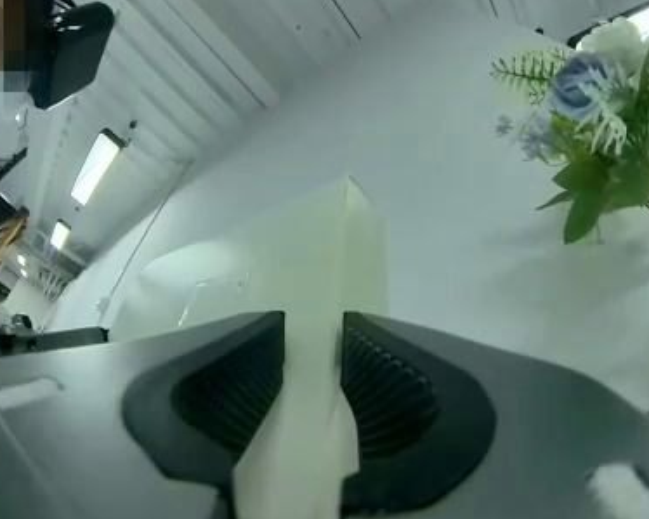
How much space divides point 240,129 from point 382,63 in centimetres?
100.7

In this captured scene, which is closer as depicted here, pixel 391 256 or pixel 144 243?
pixel 391 256

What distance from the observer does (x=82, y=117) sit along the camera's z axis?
148.2 cm

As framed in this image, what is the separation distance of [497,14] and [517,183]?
143.2 centimetres

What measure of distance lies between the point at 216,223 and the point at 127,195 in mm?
2177

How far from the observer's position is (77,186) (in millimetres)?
1647

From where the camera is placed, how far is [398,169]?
0.440m

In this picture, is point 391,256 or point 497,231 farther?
point 391,256

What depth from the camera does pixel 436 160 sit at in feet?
1.286

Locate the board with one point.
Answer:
(309,316)

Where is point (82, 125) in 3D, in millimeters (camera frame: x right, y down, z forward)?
(-2133, -1009, 1550)

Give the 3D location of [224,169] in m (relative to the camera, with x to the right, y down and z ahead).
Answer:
(-0.472, -0.406, 1.119)

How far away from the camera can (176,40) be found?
1.064 metres

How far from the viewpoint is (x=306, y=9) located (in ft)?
3.058

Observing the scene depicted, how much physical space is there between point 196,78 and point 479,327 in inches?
72.64

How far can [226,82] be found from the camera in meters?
1.299

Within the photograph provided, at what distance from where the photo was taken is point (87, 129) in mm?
1582

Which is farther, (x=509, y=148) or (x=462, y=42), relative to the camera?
(x=462, y=42)
